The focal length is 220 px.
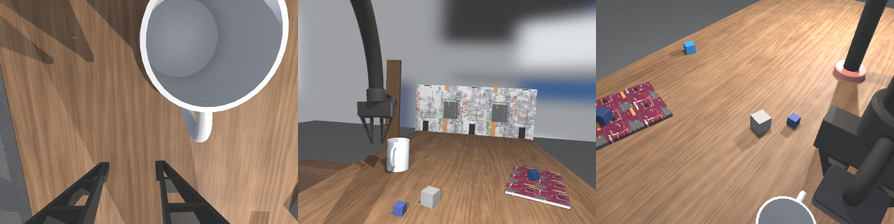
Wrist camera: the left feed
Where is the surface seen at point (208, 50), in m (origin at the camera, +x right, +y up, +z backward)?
(0.056, 0.058, -0.212)

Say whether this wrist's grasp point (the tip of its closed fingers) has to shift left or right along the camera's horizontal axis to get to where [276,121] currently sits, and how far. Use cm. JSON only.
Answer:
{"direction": "right", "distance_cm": 14.8}

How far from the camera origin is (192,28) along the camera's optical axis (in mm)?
205

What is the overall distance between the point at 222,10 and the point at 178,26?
4.2 centimetres

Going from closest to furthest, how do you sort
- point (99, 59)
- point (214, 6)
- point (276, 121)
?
point (214, 6) → point (99, 59) → point (276, 121)

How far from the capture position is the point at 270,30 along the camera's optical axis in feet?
0.409

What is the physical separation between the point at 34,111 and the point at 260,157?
0.251m

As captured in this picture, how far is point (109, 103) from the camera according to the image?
228 mm

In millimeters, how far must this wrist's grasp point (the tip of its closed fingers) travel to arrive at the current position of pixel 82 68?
120

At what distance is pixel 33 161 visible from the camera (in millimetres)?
244

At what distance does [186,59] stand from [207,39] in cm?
2.6

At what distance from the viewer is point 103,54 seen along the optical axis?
21.2 cm

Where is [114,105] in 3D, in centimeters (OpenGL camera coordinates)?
(-3.5, 0.7, -22.9)

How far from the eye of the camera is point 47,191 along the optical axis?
25.7 cm

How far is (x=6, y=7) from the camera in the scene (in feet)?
0.643

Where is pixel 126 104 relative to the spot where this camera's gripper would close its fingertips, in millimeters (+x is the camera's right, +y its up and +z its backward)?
(-13, 40, -92)

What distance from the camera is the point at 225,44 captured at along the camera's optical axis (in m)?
0.189

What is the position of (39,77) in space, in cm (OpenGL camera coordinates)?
(-10.5, 3.3, -21.6)

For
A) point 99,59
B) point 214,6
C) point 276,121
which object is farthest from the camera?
point 276,121

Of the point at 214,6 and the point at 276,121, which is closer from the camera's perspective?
the point at 214,6

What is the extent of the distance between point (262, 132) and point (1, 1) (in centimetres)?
28.3

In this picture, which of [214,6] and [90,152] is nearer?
[214,6]

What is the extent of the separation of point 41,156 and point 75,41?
0.418 feet

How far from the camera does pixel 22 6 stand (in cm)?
19.6

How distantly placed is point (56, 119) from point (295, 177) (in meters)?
0.282

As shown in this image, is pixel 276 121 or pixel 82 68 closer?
pixel 82 68
